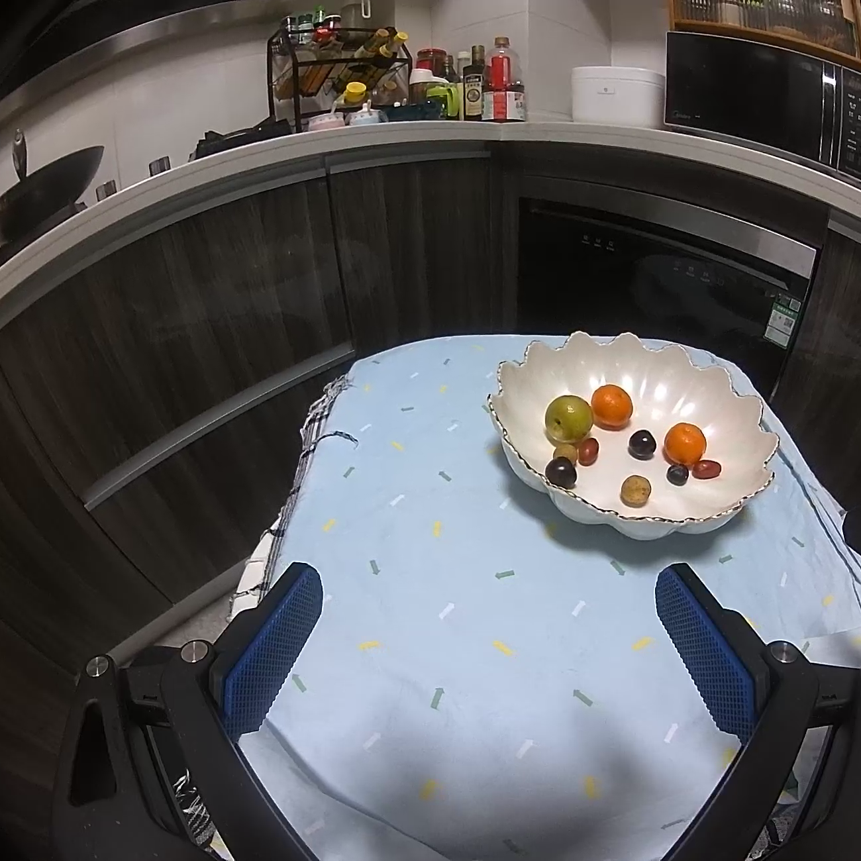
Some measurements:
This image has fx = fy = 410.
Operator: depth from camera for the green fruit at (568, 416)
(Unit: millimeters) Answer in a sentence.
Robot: The camera sees the green fruit at (568, 416) at a depth of 379 millimeters.
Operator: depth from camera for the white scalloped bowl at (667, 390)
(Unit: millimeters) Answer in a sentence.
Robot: The camera sees the white scalloped bowl at (667, 390) at a depth of 438 millimeters.
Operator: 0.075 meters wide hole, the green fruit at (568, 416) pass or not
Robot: Yes
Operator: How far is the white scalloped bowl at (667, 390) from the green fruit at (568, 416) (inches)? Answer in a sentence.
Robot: The white scalloped bowl at (667, 390) and the green fruit at (568, 416) are 6.0 inches apart.
